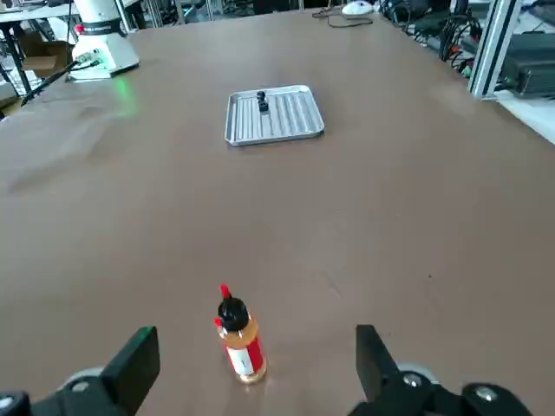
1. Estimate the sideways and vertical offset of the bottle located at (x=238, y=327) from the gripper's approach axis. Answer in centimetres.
2.3 to the left / 4.9 down
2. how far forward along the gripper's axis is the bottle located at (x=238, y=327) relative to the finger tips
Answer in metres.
0.100
